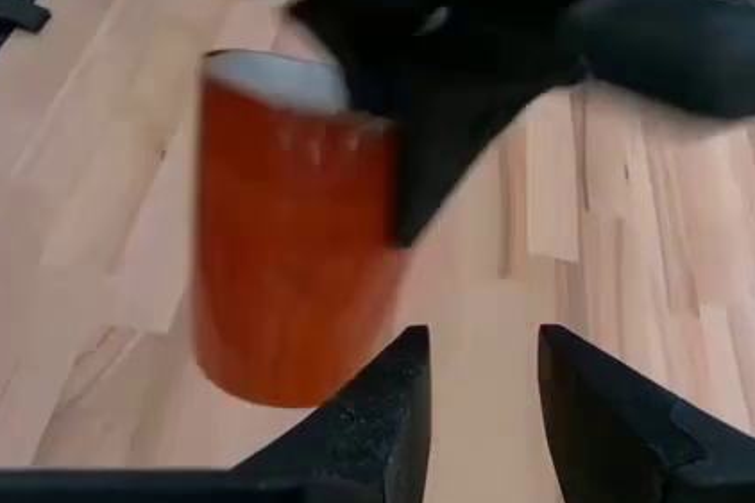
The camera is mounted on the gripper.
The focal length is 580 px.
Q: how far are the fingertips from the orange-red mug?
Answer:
Estimated at 10.5 centimetres.
